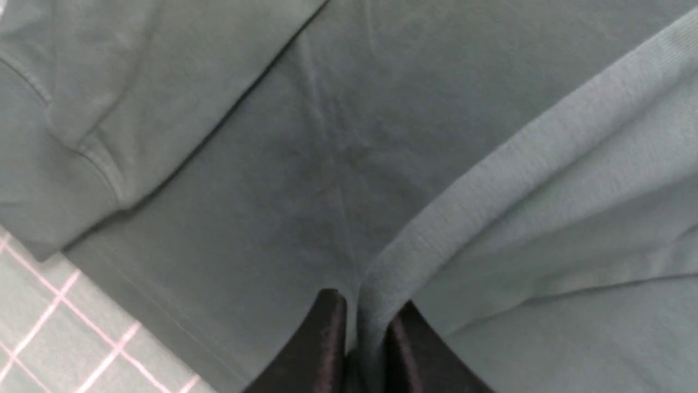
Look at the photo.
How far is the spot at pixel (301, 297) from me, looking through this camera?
approximately 22.2 centimeters

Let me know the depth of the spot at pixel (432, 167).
approximately 19.6 centimeters

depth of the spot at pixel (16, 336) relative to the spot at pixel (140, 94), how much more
approximately 4.3 centimeters

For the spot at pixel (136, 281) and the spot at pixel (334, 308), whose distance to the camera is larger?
the spot at pixel (136, 281)

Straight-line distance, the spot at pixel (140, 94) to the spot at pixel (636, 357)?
approximately 23.0 centimeters

